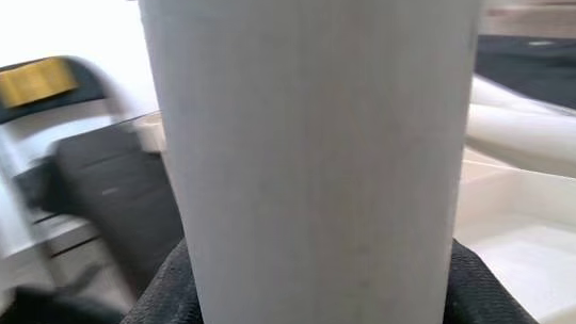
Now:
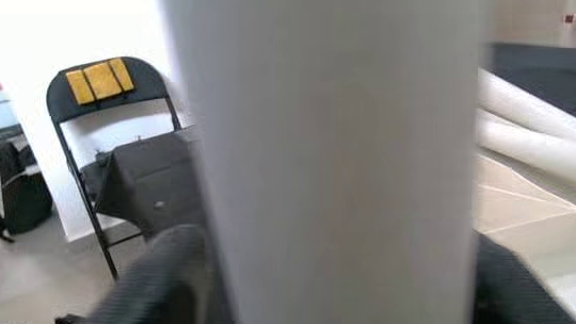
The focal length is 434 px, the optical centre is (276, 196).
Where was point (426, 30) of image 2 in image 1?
out of view
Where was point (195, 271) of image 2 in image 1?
on the gripper
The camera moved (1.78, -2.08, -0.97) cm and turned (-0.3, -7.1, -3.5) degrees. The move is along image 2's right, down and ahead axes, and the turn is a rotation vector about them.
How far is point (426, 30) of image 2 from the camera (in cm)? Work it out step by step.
In image 1: out of view, so can't triangulate
Estimated depth ≈ 5.4 cm
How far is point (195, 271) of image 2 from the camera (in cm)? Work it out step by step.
In image 1: it moves with the camera, so can't triangulate
Estimated depth ≈ 8.1 cm
